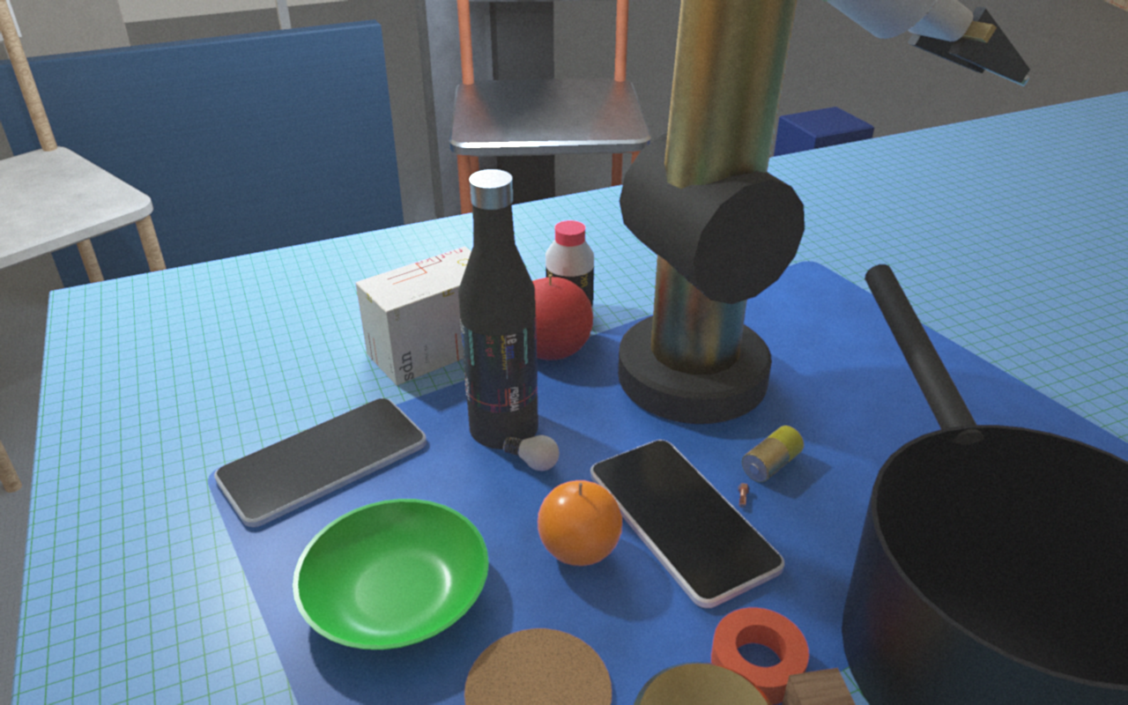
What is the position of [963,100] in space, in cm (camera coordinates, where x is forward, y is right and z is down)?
(341.7, 154.2, -97.1)

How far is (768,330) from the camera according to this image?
0.888 meters

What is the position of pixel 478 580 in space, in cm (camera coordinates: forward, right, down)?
(60.2, -5.8, 15.5)

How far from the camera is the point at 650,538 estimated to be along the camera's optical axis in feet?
2.133

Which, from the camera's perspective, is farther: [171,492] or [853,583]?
[171,492]

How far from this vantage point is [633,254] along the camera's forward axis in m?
1.017

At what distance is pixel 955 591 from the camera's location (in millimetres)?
616

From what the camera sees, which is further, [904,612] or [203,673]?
[203,673]

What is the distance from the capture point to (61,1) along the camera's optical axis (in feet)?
10.572

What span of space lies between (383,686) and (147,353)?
465 mm

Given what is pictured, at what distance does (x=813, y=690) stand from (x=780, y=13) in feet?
1.439

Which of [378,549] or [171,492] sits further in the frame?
[171,492]

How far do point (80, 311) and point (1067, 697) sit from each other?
917mm

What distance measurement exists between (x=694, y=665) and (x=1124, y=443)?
18.27 inches

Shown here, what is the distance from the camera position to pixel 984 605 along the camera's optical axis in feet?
1.987

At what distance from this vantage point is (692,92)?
0.640 meters

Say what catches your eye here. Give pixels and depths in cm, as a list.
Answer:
- bolt [743,493]: 69.2 cm
- phone [317,461]: 71.9 cm

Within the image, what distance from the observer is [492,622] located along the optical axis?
60.0 centimetres
